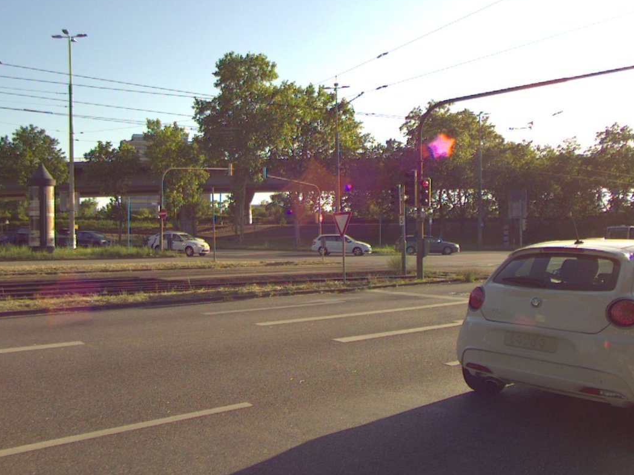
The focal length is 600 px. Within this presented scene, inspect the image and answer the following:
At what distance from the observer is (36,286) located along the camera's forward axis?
14.4m

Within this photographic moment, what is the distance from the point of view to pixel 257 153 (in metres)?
55.7

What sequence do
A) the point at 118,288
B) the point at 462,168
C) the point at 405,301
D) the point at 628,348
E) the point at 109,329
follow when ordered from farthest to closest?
the point at 462,168 > the point at 118,288 > the point at 405,301 > the point at 109,329 > the point at 628,348

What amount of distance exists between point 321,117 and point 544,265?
57.7m

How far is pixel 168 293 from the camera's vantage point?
1281 cm

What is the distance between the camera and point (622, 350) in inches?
188

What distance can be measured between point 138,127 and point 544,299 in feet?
184

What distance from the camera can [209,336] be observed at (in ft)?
26.8

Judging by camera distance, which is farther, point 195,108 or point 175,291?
point 195,108

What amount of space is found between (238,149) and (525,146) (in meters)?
44.6

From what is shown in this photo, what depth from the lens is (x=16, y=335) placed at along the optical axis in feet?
25.1

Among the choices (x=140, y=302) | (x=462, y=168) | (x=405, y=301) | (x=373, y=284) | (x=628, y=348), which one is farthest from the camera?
(x=462, y=168)

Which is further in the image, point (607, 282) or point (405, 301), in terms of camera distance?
point (405, 301)

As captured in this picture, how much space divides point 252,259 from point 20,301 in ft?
57.5

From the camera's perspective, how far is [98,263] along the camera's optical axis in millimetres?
22915

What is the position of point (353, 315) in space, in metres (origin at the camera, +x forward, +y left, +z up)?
(10.47, -0.59, -1.29)

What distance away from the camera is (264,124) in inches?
2041

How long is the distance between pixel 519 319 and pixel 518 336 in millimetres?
141

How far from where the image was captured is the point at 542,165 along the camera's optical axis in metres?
82.9

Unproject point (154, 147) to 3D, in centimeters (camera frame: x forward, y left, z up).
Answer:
(5641, 1592, 843)

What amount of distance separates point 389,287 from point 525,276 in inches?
421

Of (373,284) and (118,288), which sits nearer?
(118,288)

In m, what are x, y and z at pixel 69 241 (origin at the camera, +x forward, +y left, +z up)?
(37.90, 16.50, -0.27)
